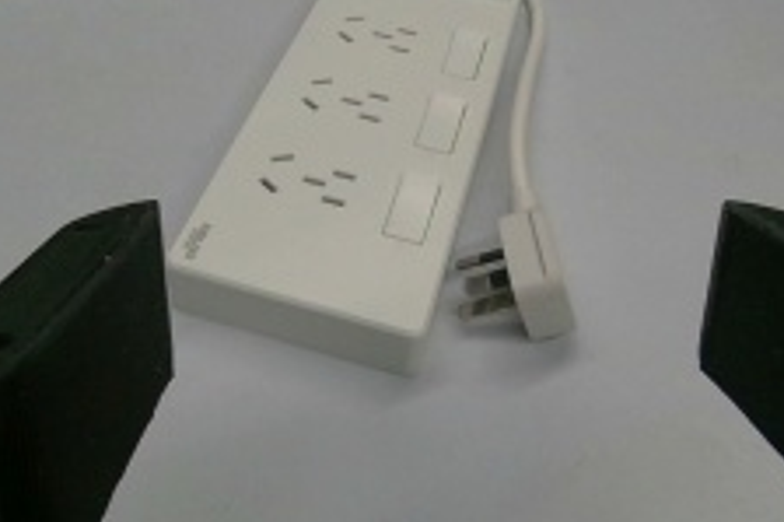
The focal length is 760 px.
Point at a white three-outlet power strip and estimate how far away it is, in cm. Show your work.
Position in the image: (348, 152)
Opposite edges: (255, 105), (472, 175)
Size in pixels = √((472 - 255)² + (175 - 105)²) = 228 px
True size ≈ 8.6 cm
Distance = focal length · true size / size in pixels = 760 · 8.6 / 228 = 28.7 cm
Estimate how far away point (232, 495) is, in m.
0.22
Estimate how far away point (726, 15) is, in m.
0.39
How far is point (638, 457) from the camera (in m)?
0.24
